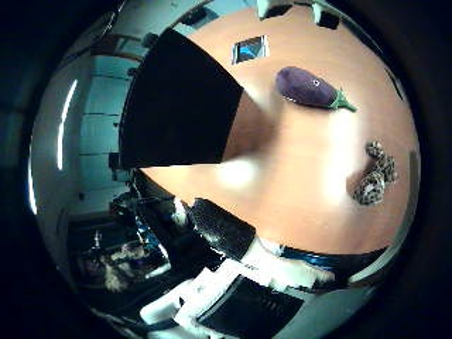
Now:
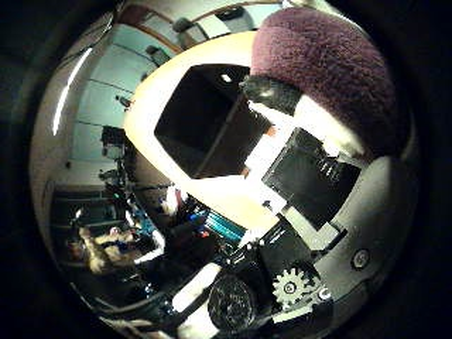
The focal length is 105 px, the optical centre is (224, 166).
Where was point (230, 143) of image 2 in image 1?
[157, 108]
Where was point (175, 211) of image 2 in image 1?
[186, 221]
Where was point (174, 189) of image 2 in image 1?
[180, 200]
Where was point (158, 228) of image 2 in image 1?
[161, 240]
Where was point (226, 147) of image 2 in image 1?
[151, 115]
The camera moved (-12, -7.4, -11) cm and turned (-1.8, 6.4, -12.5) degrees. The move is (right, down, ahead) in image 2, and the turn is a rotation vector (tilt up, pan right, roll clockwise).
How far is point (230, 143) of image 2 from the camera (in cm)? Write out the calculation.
Same point in image 1: (157, 108)
Lens distortion: too large to triangulate
Depth ≈ 24.0 cm
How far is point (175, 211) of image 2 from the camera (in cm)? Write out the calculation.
Same point in image 1: (186, 221)
Lens distortion: too large to triangulate
Depth ≈ 127.9 cm
